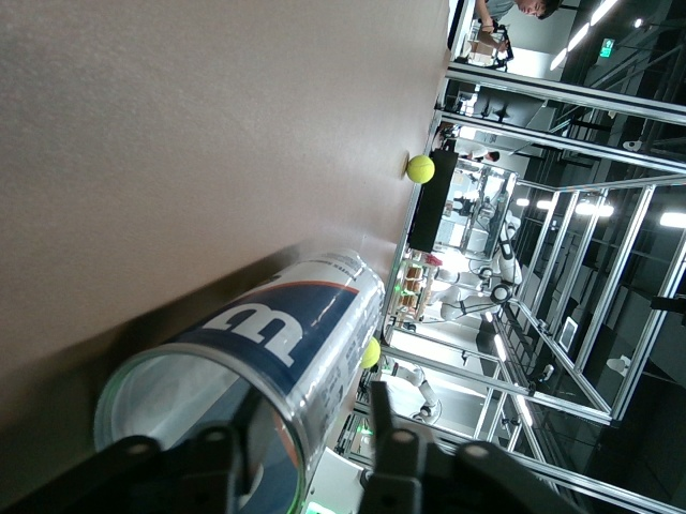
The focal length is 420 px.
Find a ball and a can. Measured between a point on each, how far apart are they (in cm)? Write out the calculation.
Ball: at (420, 166), depth ≈ 100.2 cm
Can: at (292, 337), depth ≈ 15.9 cm
Difference in the image plane ≈ 32.7 cm
Depth difference = 100.2 - 15.9 = 84.3 cm
Distance = sqrt(difference in the image plane^2 + depth difference^2) = sqrt(32.7^2 + 84.3^2) = 90.4 cm
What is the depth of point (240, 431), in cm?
12.6
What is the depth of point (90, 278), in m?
0.121
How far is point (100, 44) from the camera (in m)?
0.103
